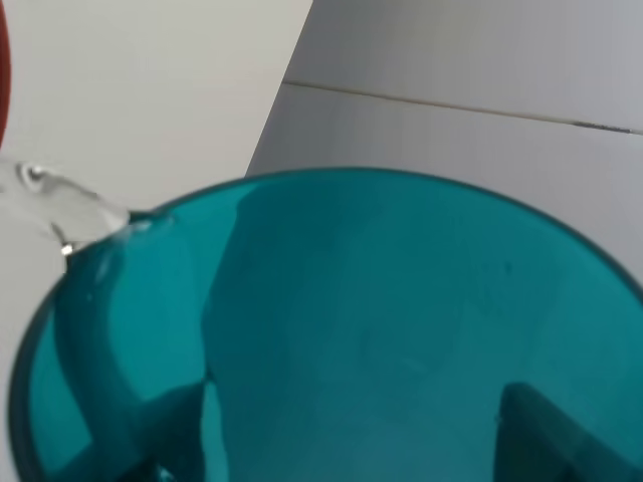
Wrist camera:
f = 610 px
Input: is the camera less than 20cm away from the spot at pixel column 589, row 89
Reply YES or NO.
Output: NO
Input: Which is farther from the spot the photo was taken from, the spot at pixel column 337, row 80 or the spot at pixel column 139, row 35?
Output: Farther: the spot at pixel column 337, row 80
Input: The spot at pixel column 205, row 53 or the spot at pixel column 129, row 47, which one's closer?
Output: I'd say the spot at pixel column 129, row 47.
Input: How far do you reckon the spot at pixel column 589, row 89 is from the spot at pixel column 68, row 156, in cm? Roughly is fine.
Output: About 38cm apart.
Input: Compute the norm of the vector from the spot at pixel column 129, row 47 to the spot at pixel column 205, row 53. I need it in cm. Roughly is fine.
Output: They're about 6cm apart.
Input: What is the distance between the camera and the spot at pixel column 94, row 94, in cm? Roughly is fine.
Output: The depth is 25cm.
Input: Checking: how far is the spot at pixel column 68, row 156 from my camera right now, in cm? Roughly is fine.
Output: Estimated at 24cm.
